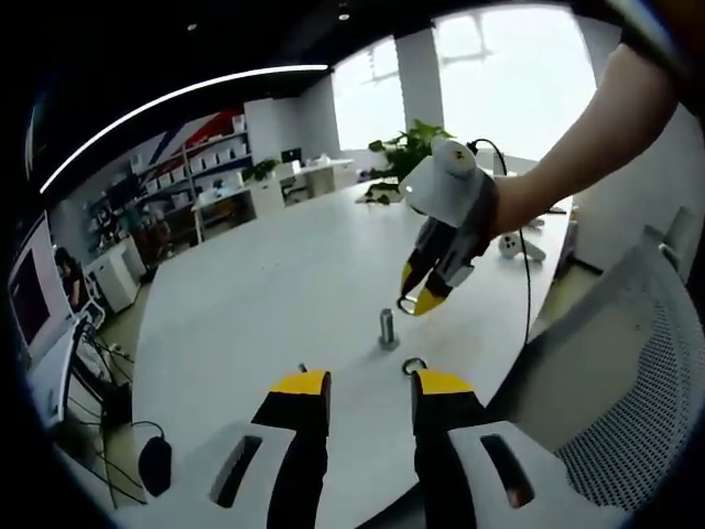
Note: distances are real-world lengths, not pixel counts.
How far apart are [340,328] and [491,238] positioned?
280 mm

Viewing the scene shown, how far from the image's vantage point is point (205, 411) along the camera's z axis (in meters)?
0.244

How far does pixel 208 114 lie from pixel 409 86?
14.580ft

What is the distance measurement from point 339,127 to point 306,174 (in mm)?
1160

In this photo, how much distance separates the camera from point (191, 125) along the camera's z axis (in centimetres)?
330.1

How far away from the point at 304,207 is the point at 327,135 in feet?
12.658

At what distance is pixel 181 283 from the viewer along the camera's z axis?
600 mm

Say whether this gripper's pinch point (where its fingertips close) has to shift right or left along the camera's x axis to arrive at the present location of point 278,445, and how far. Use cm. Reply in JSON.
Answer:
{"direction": "left", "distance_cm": 2.3}

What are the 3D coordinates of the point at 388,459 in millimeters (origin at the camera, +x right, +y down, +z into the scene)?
(23, 214, 197)

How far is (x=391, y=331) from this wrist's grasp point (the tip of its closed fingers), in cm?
21.0

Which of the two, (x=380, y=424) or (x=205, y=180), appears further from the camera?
(x=205, y=180)

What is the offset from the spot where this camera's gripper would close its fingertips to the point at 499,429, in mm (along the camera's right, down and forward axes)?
(45, 1, -72)

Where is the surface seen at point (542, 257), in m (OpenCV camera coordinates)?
(0.435, -0.028, 0.460)

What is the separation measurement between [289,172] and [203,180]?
8.930 feet

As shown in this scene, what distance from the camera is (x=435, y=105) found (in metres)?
2.160

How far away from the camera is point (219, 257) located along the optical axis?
29.04 inches

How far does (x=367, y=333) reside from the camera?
37.6cm

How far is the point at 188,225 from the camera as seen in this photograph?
3.965m

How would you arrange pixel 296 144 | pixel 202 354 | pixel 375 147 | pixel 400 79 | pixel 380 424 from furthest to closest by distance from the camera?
pixel 296 144 → pixel 400 79 → pixel 375 147 → pixel 202 354 → pixel 380 424

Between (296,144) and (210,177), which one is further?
(296,144)

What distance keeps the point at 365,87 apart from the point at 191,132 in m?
3.908

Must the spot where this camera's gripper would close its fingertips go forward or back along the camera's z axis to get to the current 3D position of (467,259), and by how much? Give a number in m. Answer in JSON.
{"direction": "forward", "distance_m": 0.100}

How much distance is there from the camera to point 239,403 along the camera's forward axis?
0.264 meters

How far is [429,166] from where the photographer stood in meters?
0.191

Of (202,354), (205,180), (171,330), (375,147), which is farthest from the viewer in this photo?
(205,180)

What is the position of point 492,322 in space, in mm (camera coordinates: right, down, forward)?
(216, 92, 352)

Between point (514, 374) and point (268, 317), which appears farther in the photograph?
point (268, 317)
